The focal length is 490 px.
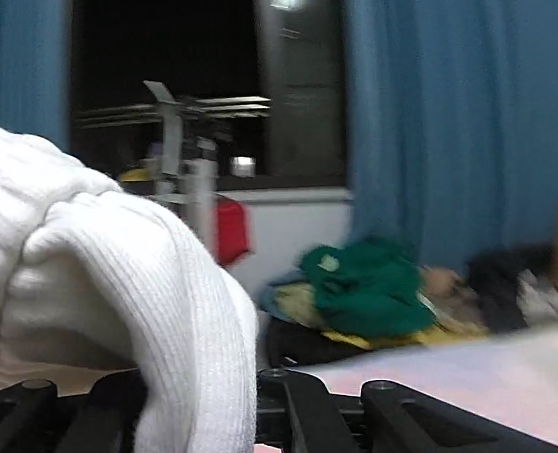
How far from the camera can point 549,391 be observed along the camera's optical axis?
59.6 centimetres

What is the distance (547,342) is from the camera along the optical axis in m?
0.743

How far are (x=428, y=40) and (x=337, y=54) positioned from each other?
0.411 meters

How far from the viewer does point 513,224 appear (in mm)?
1956

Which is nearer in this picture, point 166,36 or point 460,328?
point 460,328

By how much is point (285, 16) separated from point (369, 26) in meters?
0.412

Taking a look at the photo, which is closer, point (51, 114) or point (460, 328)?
point (460, 328)

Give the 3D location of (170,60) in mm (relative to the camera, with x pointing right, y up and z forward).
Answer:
(-476, 758, 2129)

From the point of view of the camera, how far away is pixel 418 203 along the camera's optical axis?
75.96 inches

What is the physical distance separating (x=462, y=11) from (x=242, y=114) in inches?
42.21

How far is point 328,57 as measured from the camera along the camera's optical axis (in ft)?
6.788

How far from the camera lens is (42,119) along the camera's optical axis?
186.7 cm

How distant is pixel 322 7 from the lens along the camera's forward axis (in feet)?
6.709

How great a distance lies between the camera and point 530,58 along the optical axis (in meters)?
1.910

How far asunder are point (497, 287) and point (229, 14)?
1590 millimetres

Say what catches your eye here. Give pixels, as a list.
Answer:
- white ribbed knit garment (20, 261)

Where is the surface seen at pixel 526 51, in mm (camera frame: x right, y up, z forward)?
(1122, 769, 1906)
